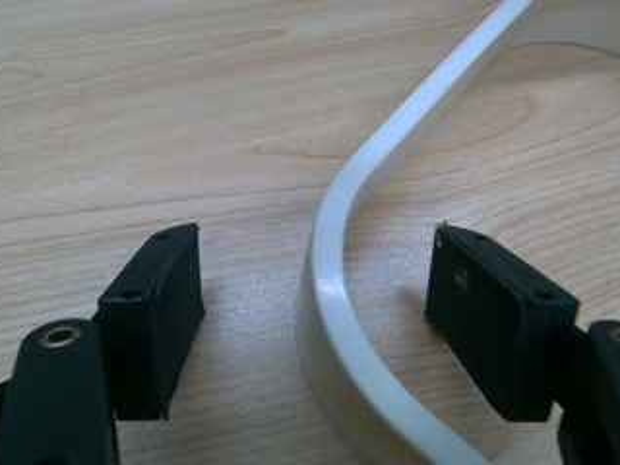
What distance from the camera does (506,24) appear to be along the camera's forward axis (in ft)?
0.434

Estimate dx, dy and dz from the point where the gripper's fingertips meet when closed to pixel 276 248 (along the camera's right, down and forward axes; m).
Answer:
(-0.009, -0.003, 0.001)

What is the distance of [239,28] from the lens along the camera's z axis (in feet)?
0.536

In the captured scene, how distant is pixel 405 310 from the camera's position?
109 millimetres

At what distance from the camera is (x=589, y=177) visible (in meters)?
0.136

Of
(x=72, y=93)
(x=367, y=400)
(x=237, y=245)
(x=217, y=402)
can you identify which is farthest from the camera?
(x=72, y=93)

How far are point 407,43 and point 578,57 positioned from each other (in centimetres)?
6.4

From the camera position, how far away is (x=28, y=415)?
47 millimetres

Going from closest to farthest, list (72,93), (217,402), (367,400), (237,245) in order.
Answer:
(367,400)
(217,402)
(237,245)
(72,93)

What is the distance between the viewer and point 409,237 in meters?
0.121

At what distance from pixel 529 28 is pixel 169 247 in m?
0.157

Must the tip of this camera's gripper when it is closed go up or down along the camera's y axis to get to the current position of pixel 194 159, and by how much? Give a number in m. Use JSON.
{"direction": "up", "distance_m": 0.031}

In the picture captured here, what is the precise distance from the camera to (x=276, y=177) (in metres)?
0.128

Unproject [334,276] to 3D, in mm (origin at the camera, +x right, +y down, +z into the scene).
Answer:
(4, 8, 81)

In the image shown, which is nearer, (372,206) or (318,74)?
(372,206)

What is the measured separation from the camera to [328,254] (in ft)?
0.275

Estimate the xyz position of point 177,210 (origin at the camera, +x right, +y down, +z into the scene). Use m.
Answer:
(-0.039, -0.006, 0.119)

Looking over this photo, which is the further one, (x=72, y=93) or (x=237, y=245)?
(x=72, y=93)

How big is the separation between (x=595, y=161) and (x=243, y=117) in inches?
4.46

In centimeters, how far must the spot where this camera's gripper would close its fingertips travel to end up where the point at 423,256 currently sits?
3.1

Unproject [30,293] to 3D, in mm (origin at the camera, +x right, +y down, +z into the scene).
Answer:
(-73, 16, 103)

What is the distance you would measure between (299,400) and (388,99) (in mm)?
103

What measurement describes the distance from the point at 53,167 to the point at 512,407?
13.3 cm

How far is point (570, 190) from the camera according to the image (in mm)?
133

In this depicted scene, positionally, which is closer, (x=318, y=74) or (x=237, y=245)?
(x=237, y=245)

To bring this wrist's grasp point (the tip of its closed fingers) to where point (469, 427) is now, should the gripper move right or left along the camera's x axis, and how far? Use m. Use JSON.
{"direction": "right", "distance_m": 0.035}

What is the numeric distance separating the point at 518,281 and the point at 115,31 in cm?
16.5
